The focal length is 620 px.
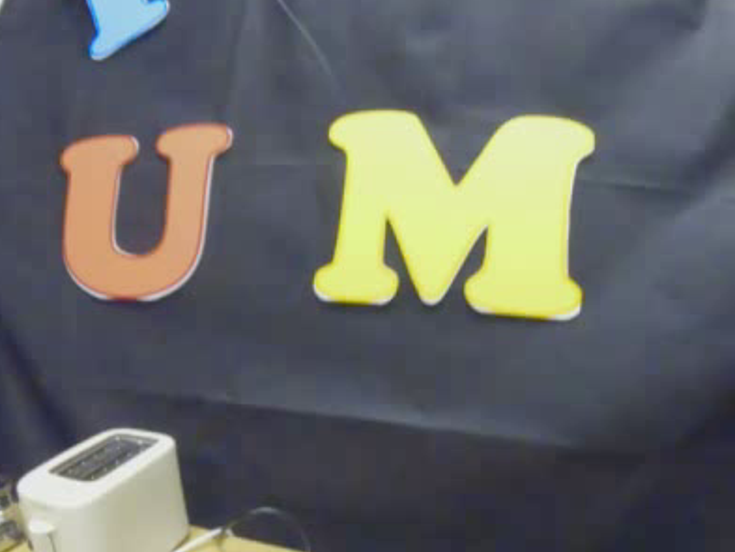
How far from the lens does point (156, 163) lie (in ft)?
2.777

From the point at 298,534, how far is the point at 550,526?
1.271 ft

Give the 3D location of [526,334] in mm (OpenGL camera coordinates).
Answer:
(201, -80, -742)

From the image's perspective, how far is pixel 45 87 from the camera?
2.681 ft

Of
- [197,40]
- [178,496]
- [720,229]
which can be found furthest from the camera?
[197,40]

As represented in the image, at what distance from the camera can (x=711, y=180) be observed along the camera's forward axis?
66.9 cm

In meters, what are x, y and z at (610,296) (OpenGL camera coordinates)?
(0.301, -0.019, -0.709)

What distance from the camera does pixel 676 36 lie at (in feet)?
2.228

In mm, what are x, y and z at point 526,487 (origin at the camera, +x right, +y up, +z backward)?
(214, -318, -739)

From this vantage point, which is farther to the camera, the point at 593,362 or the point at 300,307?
the point at 300,307

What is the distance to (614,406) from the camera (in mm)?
703

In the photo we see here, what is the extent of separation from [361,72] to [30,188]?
20.65 inches

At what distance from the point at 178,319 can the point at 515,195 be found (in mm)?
505

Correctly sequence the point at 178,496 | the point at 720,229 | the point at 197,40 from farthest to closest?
the point at 197,40
the point at 178,496
the point at 720,229

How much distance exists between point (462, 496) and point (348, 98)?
65.1cm

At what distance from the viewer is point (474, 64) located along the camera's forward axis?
76.5cm

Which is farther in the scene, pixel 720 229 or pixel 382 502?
pixel 382 502

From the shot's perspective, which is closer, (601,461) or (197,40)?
(601,461)

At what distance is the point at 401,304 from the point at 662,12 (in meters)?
0.594

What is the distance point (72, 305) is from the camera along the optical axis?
86.6cm

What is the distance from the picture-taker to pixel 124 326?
33.86 inches

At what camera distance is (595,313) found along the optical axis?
71.5cm

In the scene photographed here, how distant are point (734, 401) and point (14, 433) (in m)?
1.129
